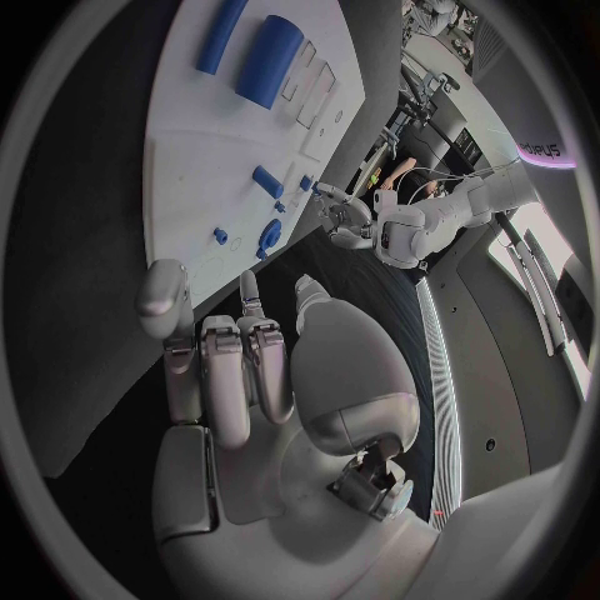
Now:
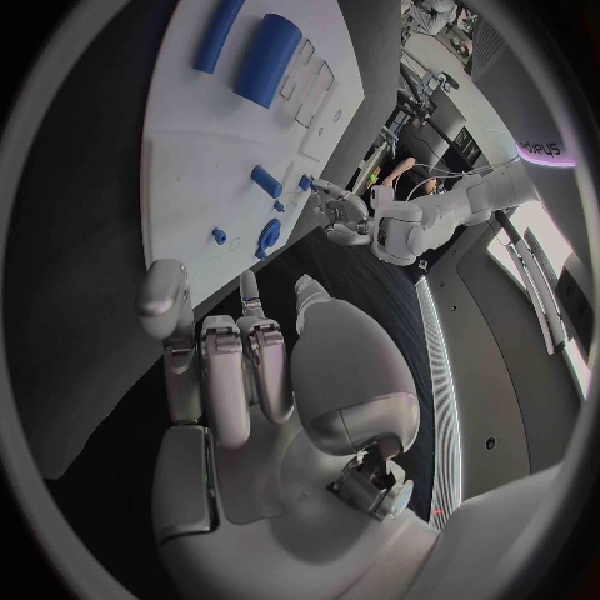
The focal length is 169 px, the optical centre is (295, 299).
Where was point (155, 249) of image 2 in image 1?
[157, 248]
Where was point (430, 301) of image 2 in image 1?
[430, 302]
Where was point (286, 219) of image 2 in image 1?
[287, 219]
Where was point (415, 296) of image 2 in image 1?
[415, 297]
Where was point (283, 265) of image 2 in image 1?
[283, 265]
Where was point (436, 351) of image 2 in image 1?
[436, 352]
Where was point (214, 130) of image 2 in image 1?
[216, 131]
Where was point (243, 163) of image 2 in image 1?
[244, 163]
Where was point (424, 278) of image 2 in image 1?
[424, 278]
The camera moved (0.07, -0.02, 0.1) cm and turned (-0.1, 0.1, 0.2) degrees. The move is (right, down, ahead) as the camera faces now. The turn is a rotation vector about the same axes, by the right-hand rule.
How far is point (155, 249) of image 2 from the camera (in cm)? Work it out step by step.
Match in image 1: (157, 248)
Lens distortion: too large to triangulate
Depth by eye ≈ 11.4 cm
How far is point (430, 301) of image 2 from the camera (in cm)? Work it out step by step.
Match in image 1: (430, 302)
Lens distortion: too large to triangulate
Depth by eye ≈ 208.2 cm
